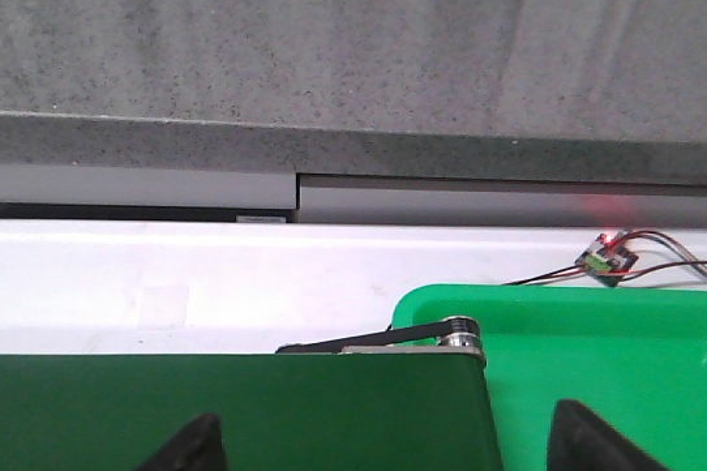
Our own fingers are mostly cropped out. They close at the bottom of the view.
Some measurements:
the green tray at (681, 368) forward separation from the fingertips along the gripper's pointing direction:
299 millimetres.
L/R of the green tray at (681, 368) w.r.t. gripper:
Right.
